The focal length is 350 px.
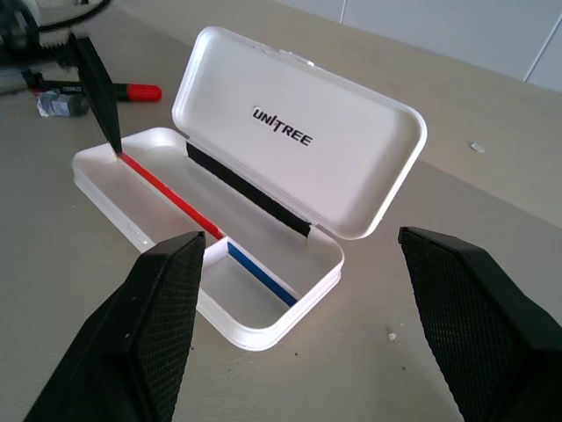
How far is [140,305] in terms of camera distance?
6.3 centimetres

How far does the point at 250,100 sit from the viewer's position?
25.2 centimetres

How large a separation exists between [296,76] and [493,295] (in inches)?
7.71

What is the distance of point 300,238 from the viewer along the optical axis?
23.2 cm

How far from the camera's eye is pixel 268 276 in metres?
0.197

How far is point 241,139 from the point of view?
26.0cm

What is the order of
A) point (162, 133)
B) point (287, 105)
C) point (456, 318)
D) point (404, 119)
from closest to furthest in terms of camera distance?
point (456, 318), point (404, 119), point (287, 105), point (162, 133)

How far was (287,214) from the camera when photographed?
0.756 feet

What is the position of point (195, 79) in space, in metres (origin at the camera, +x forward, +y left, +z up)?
(0.283, 0.065, 0.107)

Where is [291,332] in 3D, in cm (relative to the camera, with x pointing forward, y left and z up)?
(18.9, -0.9, -6.7)

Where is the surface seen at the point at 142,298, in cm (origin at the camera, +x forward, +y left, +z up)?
(6.5, 2.5, -1.7)

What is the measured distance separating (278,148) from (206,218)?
7.0 centimetres

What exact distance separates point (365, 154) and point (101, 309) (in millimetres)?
172

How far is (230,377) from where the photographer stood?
16.8 centimetres

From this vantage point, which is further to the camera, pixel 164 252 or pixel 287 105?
pixel 287 105

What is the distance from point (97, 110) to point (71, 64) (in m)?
0.038

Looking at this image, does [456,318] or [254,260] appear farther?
[254,260]

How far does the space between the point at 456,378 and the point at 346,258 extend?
156mm

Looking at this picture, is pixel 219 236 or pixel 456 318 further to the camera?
pixel 219 236

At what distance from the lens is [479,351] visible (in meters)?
0.065

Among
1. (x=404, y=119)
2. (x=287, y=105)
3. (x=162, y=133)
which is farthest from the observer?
(x=162, y=133)

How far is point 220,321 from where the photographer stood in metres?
0.175
